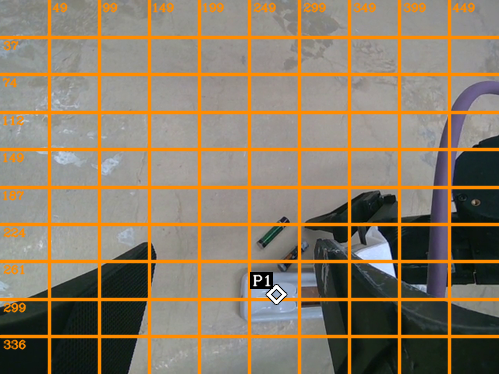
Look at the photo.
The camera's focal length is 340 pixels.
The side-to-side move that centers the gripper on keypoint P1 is 3 cm right.
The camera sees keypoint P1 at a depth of 34 cm.
